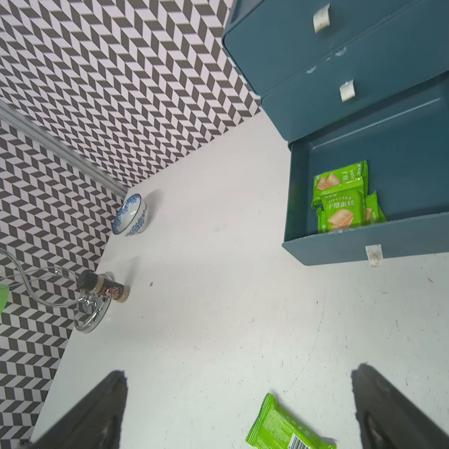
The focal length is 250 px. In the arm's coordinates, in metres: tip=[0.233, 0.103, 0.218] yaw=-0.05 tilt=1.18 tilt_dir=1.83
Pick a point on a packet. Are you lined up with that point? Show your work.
Packet: pixel (285, 431)
Spot straight below the gripper: (362, 406)
Error right in the image ≈ -0.075 m
Error up in the image ≈ -0.019 m
Image right, in the arm's axes = (cos(yaw), sin(yaw)) = (cos(-0.05), sin(-0.05)) = (0.999, -0.050)
Image up, in the arm's axes = (-sin(yaw), cos(yaw)) = (0.050, 0.999)
Move = error right * image right + error up * image up = -0.075 * (0.999, -0.050) + (-0.019) * (0.050, 0.999) = (-0.076, -0.015) m
Goal = tip + move = (0.233, 0.103) + (-0.076, -0.015) = (0.157, 0.088) m
Distance to move = sqrt((-0.076)^2 + (-0.015)^2) = 0.077 m
Lined up (within 0.02 m)? 0.077 >= 0.02, so no
